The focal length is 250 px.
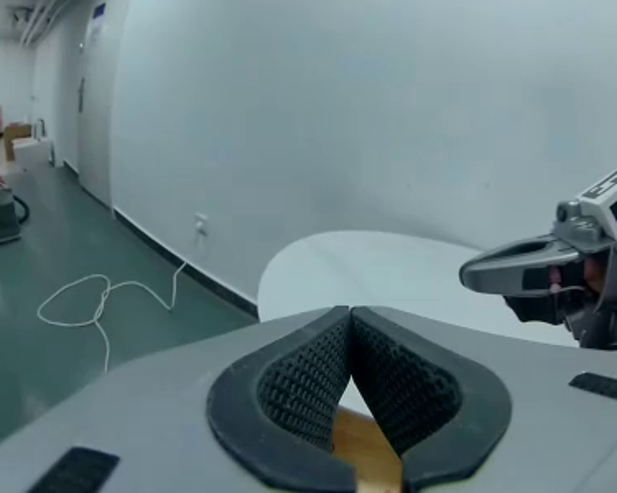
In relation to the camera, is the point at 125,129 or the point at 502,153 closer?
the point at 502,153

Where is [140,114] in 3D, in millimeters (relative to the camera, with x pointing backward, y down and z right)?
(-1337, -788, -1125)

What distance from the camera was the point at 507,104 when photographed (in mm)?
514

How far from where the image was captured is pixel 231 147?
3.475ft

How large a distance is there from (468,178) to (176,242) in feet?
5.304

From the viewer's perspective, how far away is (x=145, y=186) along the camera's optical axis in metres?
1.540

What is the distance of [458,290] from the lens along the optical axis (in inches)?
21.02

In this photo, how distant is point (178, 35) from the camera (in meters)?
0.985

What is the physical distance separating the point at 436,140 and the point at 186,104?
121.4cm

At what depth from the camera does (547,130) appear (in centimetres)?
48.5

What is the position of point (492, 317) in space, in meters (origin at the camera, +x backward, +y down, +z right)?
(-0.449, 0.170, 0.376)

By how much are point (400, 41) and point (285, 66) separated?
44.8 cm

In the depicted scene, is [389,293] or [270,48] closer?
[389,293]

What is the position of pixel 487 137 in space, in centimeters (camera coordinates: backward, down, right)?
(-58.5, -31.2, 54.4)

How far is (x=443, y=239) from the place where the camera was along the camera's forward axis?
2.554ft

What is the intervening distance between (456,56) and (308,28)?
1.801ft

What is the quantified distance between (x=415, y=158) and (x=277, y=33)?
73.8 centimetres

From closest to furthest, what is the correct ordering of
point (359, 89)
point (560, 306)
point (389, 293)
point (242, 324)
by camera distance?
1. point (560, 306)
2. point (389, 293)
3. point (359, 89)
4. point (242, 324)

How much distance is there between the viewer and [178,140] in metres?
1.225

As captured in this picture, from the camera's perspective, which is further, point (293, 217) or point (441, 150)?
point (293, 217)

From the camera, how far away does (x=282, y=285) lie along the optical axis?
1.605 ft

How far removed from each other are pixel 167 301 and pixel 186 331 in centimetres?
24.9

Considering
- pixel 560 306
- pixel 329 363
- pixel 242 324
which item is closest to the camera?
pixel 329 363
